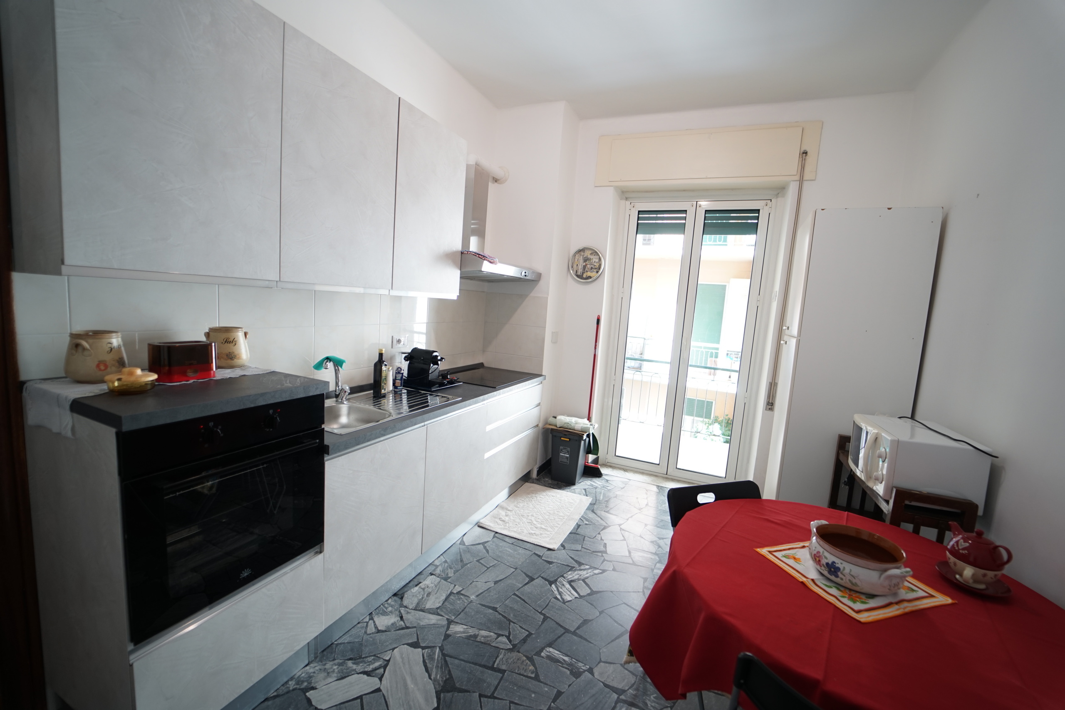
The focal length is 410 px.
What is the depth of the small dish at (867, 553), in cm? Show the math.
Edges: (811, 536), (912, 573)
Actual span ≈ 32.6 cm
Span in the image = √((912 - 811)² + (573 - 536)²) = 108 px
Distance from the camera = focal length · actual span / span in the image = 410 · 32.6 / 108 = 123.8 cm
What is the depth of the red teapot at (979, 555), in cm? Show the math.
Edges: (949, 523), (1008, 564)
Actual span ≈ 21.9 cm
Span in the image = √((1008 - 949)² + (564 - 523)²) = 72 px
Distance from the camera = focal length · actual span / span in the image = 410 · 21.9 / 72 = 124.7 cm
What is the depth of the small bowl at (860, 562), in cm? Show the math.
Edges: (810, 539), (911, 574)
Actual span ≈ 32.3 cm
Span in the image = √((911 - 810)² + (574 - 539)²) = 107 px
Distance from the camera = focal length · actual span / span in the image = 410 · 32.3 / 107 = 123.8 cm
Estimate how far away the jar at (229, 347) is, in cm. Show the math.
Edges: (204, 334), (248, 334)
Actual span ≈ 18.3 cm
Span in the image = 248 - 204 = 44 px
Distance from the camera = focal length · actual span / span in the image = 410 · 18.3 / 44 = 170.5 cm
